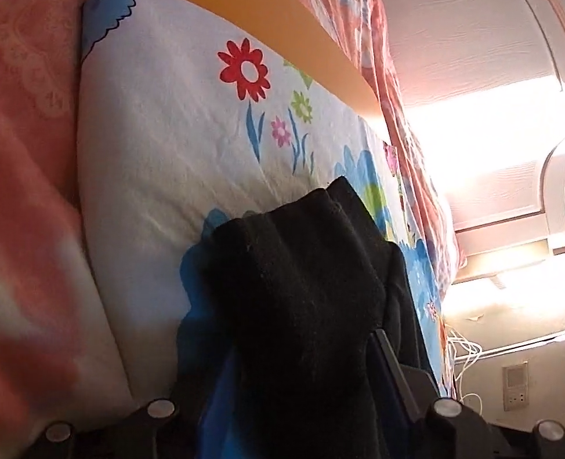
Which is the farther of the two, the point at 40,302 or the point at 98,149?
the point at 98,149

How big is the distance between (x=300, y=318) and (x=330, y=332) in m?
0.015

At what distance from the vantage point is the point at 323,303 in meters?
0.125

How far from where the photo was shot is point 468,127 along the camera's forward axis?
0.857 metres

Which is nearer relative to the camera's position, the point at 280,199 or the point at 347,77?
the point at 280,199

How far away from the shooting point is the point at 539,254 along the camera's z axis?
2.687 feet

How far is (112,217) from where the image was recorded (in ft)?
0.303

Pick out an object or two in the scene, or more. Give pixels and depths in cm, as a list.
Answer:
- pants (307, 307): 11.7 cm

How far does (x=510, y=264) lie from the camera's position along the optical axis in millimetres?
866

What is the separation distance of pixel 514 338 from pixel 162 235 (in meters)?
1.131

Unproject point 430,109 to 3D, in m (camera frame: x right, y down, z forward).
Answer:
(0.402, -0.339, 0.896)

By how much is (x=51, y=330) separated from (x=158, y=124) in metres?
0.071

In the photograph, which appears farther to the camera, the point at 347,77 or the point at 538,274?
the point at 538,274

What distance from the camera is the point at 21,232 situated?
0.230 feet

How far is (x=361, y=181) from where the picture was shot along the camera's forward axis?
12.79 inches

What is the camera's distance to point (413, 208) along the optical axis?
62.5 cm

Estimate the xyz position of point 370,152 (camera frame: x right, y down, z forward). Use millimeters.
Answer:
(95, -86, 378)

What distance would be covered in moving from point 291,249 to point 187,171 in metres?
0.047
